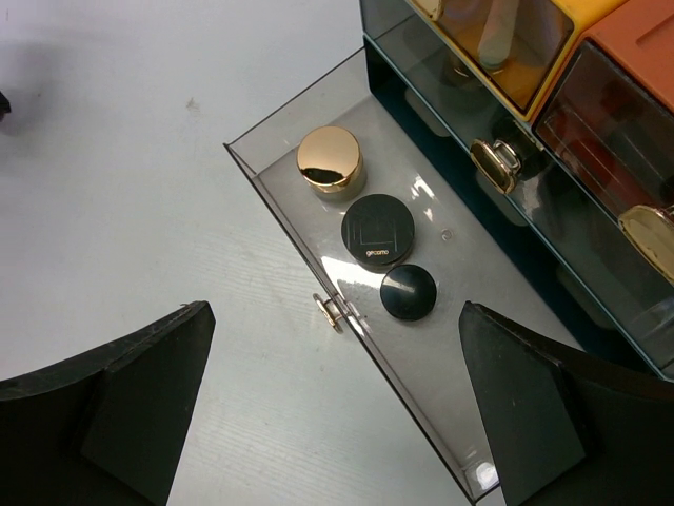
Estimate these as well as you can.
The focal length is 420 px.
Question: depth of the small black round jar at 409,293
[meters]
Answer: 0.333 m.

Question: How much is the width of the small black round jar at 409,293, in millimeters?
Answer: 44 mm.

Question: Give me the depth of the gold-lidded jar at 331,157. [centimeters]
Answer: 35.1 cm.

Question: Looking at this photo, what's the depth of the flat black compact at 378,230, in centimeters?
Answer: 35.0 cm.

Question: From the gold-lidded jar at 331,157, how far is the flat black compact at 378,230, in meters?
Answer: 0.073 m.

